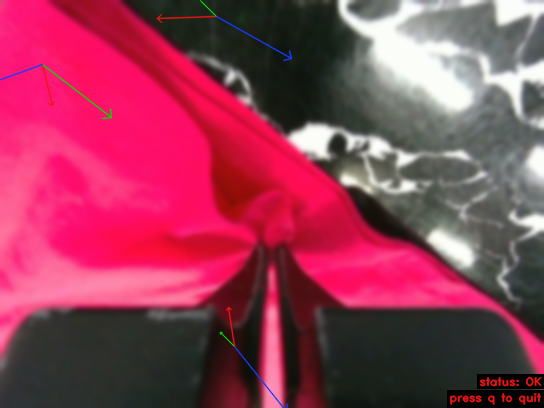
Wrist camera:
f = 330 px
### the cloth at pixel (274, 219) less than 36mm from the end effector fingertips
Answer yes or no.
yes

